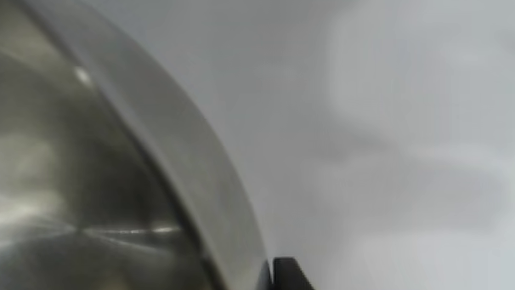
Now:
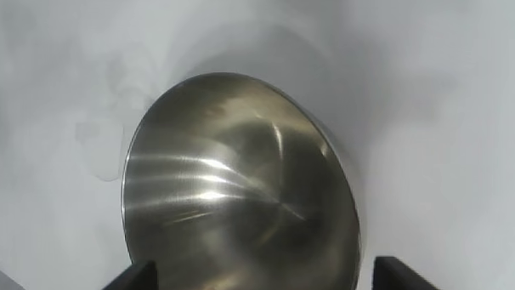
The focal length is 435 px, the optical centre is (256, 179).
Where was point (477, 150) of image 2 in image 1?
[440, 70]
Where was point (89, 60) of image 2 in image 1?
out of view
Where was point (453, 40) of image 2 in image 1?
out of view
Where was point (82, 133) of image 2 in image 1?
out of view
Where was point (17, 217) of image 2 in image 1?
out of view
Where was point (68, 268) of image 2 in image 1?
out of view
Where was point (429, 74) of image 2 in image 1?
out of view
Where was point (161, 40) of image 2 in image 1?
out of view
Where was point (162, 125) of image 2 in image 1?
out of view
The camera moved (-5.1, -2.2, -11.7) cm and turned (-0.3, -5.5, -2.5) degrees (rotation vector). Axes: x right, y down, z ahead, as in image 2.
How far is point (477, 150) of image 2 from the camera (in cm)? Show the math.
Same point in image 1: (440, 70)
Lens distortion: small
Without the rotation = (440, 70) rotated by (0.3, 5.5, 2.5) degrees = (497, 72)
Parallax in y = 72 - 150 = -78 px
Pixels from centre = 72 - 179 = -107 px
Depth = (focal length × move down - pixels from centre × move ahead) / parallax = (435 × (-2.2) - (-107) × (-11.7)) / (-78) = (-957 - 1251.9) / (-78) = -2208.9 / (-78) = 28.3 cm
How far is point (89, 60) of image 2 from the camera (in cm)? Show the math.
Same point in image 1: out of view, so can't triangulate
Depth ≈ 46.3 cm
